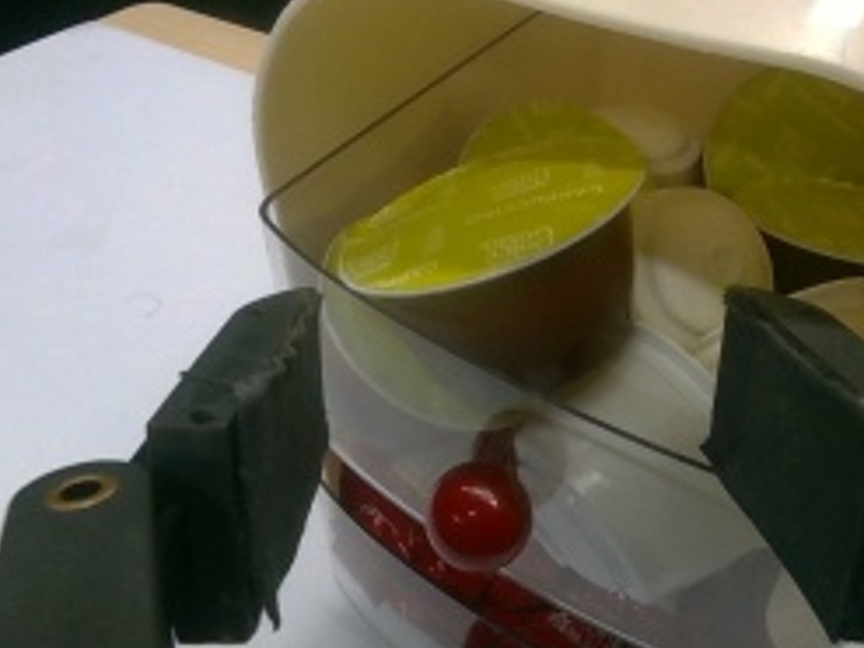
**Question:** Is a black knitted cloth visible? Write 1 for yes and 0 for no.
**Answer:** 0

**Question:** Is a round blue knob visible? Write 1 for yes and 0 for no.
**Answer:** 0

**Question:** Locate a small red knob with one point.
**Answer:** (480, 513)

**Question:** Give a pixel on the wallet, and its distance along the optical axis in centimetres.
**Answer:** The camera can't see the wallet from here.

